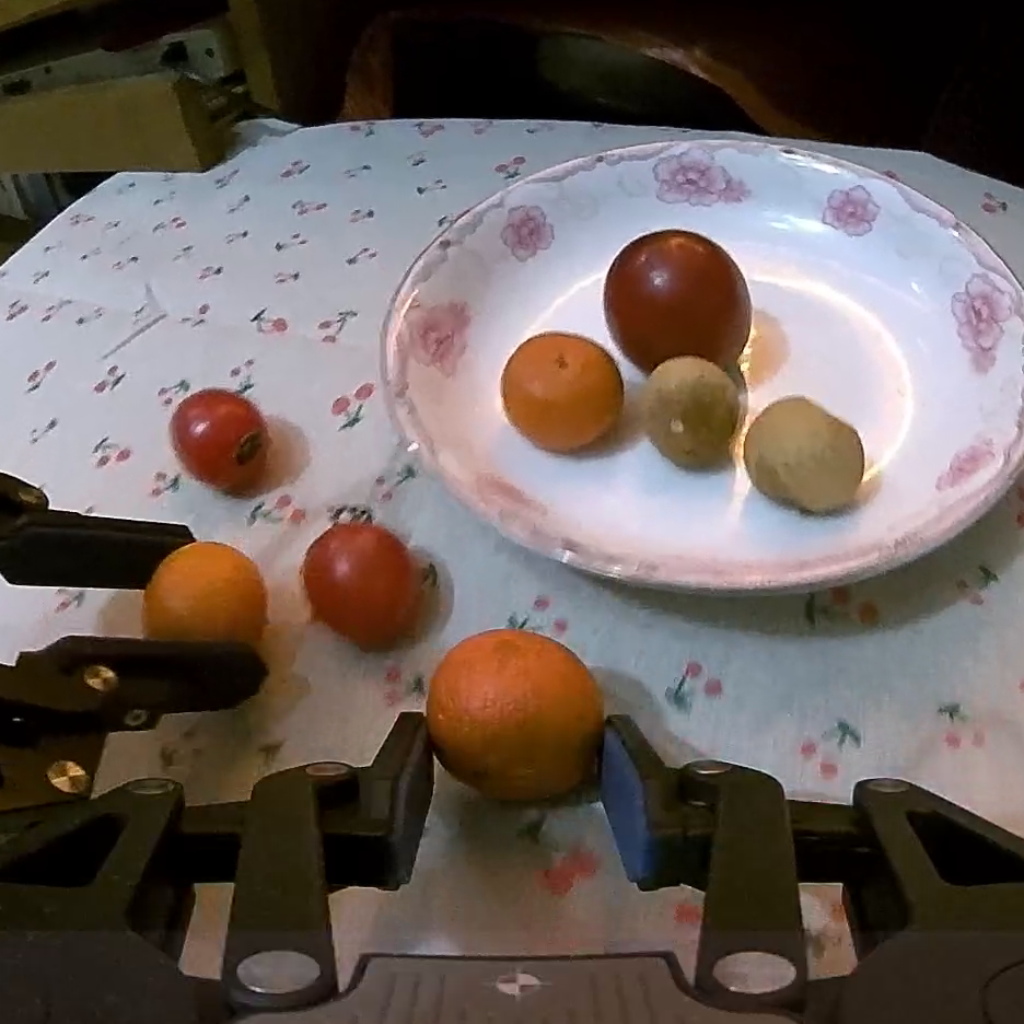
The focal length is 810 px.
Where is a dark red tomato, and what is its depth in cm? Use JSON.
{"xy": [216, 426], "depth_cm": 22.0}
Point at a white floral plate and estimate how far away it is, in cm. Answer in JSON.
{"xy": [889, 312], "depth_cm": 22.3}
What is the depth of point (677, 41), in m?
0.322
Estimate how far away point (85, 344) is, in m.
0.295
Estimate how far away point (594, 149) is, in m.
0.324
